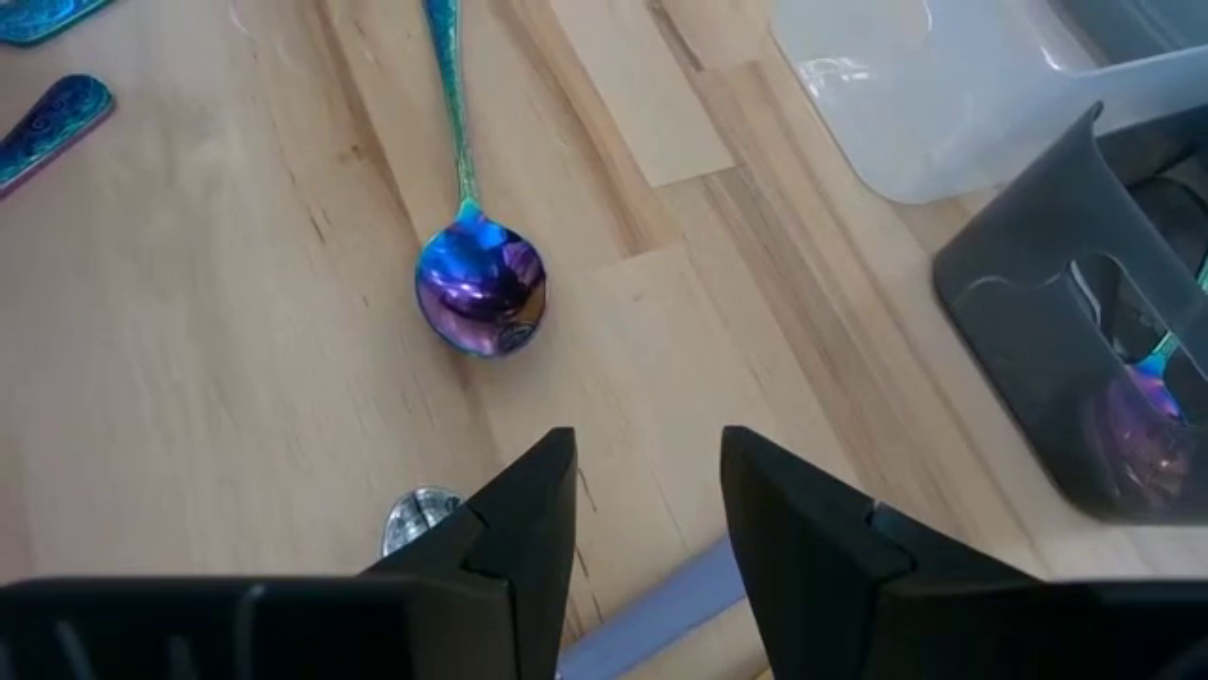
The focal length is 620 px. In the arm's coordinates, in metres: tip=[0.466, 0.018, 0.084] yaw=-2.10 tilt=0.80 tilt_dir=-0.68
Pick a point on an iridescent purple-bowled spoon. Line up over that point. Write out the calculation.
Iridescent purple-bowled spoon: pixel (480, 289)
Spot straight below the gripper: (589, 524)
Gap right in the picture ≈ -0.039 m
Gap up in the picture ≈ 0.064 m
Picture right, in the arm's axes = (cos(yaw), sin(yaw)) = (cos(-2.10), sin(-2.10)) = (-0.505, -0.863)
Picture up, in the arm's axes = (-sin(yaw), cos(yaw)) = (0.863, -0.505)
Move = gap right · picture right + gap up · picture up = -0.039 · (-0.505, -0.863) + 0.064 · (0.863, -0.505) = (0.075, 0.001) m
Goal = tip + move = (0.466, 0.018) + (0.075, 0.001) = (0.541, 0.019) m
Distance to move = √(0.075² + 0.001²) = 0.075 m
Lined up to begin with (within 0.02 m)? 0.075 ≥ 0.02, so no
